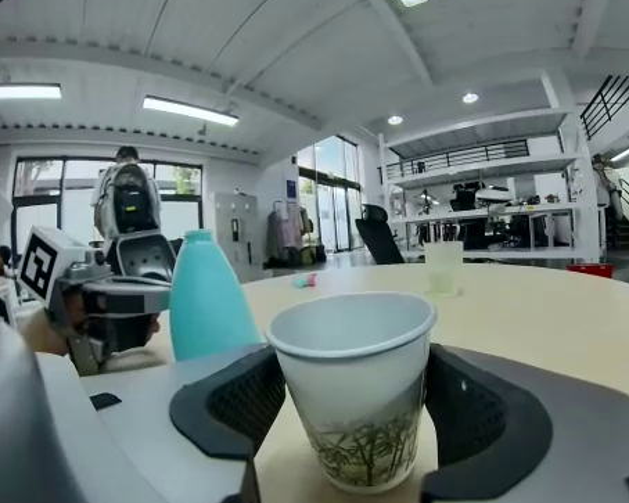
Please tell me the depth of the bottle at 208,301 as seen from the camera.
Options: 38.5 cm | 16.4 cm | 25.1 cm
16.4 cm
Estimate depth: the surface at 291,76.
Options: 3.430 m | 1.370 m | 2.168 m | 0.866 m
2.168 m
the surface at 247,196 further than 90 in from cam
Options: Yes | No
Yes
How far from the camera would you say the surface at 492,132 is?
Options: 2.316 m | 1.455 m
1.455 m
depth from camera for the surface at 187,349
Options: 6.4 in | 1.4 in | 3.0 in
6.4 in
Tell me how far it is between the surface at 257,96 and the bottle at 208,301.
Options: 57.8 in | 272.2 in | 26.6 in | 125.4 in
125.4 in
